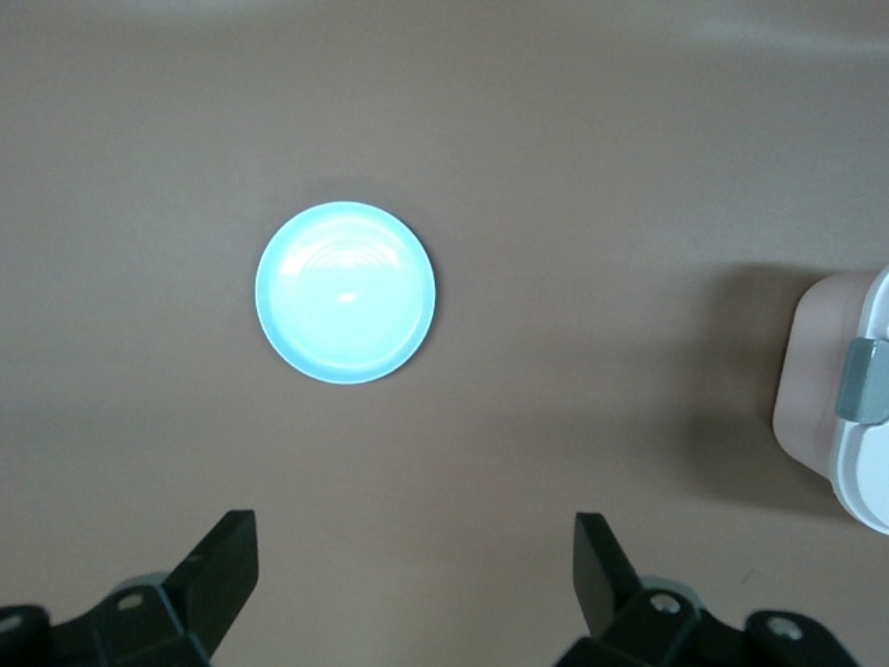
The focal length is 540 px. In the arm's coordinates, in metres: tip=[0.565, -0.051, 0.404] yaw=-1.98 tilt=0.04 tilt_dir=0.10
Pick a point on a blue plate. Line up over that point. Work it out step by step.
Blue plate: at (343, 277)
Where the gripper would land: (447, 378)
Offset right in the picture ≈ -0.106 m
Offset up in the picture ≈ 0.107 m
Picture right, in the arm's axes = (cos(yaw), sin(yaw)) = (cos(-1.98), sin(-1.98)) = (-0.398, -0.917)
Picture up, in the arm's axes = (-sin(yaw), cos(yaw)) = (0.917, -0.398)
Move = offset right * picture right + offset up * picture up = -0.106 * (-0.398, -0.917) + 0.107 * (0.917, -0.398) = (0.140, 0.055) m
New position = tip + move = (0.565, -0.051) + (0.140, 0.055) = (0.705, 0.004) m
Length of the move = sqrt(0.140^2 + 0.055^2) = 0.150 m
Lined up before the move (within 0.02 m)? 0.150 >= 0.02, so no
